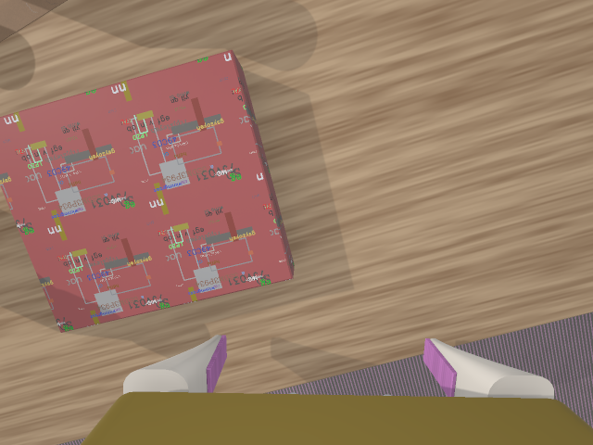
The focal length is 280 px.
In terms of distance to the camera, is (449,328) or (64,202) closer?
(64,202)

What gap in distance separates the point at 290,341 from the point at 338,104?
142mm

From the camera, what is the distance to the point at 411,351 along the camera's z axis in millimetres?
173

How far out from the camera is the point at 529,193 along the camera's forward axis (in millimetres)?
155

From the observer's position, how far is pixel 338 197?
15.9 centimetres

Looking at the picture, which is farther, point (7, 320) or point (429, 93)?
point (7, 320)

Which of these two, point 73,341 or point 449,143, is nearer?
point 449,143

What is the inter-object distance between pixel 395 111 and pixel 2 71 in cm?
21.5

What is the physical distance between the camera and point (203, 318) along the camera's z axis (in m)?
0.172

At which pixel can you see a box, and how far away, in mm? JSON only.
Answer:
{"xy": [145, 194], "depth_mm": 137}

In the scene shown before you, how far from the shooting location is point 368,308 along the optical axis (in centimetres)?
16.9

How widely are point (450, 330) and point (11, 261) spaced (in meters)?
0.270

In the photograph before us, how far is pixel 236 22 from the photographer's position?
0.145 m

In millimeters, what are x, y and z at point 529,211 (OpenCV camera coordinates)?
(131, -6, 157)

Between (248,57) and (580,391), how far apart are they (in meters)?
1.550

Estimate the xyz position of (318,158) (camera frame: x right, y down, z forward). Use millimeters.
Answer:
(12, -36, 155)

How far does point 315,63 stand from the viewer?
0.148 m

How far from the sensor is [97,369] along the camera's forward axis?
18.0cm
